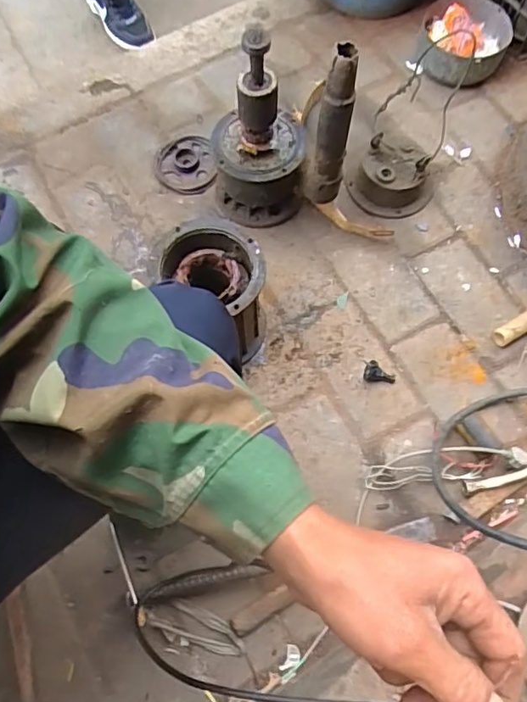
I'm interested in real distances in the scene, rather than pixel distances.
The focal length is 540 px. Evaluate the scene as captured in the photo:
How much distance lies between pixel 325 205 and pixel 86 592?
0.766 metres

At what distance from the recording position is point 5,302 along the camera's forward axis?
0.290m

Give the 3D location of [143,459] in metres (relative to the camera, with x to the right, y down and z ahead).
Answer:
(-0.069, 0.063, 0.306)

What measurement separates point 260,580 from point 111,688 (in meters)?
0.251

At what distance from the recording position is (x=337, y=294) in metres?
0.965

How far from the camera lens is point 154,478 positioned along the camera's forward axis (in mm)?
314

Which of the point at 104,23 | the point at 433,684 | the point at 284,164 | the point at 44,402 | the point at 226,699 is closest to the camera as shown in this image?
the point at 433,684

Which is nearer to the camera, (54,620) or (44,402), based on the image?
(44,402)

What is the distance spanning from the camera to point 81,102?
1212mm

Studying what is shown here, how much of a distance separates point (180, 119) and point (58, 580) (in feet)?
3.015

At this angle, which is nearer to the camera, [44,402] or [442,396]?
[44,402]

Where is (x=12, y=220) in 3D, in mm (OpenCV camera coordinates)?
(-139, -72, 300)

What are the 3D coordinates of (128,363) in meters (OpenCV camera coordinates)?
(-0.077, 0.008, 0.305)

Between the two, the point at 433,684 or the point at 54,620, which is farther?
the point at 54,620

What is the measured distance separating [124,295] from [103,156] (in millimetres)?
917

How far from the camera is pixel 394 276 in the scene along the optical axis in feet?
3.218

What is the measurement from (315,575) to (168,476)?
0.095 metres

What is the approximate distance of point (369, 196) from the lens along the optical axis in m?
1.021

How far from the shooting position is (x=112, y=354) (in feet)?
1.002

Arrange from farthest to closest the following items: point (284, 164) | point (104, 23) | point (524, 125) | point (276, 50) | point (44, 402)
point (104, 23), point (276, 50), point (524, 125), point (284, 164), point (44, 402)

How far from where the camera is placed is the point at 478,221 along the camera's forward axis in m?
1.022

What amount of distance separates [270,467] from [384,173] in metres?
0.827

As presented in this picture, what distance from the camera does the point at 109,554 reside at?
31.25 inches
